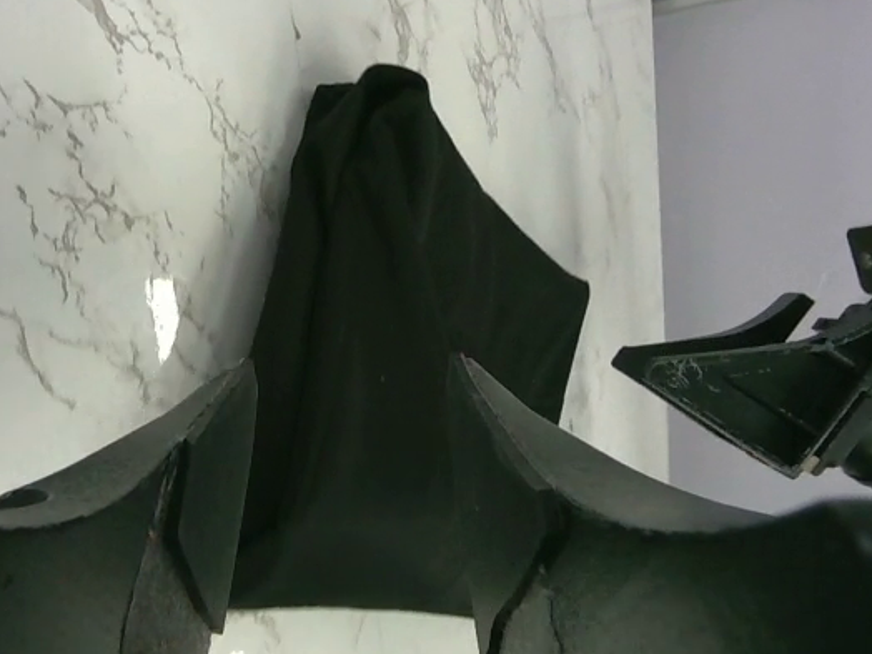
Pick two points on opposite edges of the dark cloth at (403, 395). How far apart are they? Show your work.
Actual size ≈ 18.6 cm
Edge pixels: (358, 605), (457, 154)
Apparent size = √((457 - 358)² + (605 - 154)²) = 462 px
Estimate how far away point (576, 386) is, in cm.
47.2
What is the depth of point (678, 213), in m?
0.700
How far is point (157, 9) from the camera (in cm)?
18.9
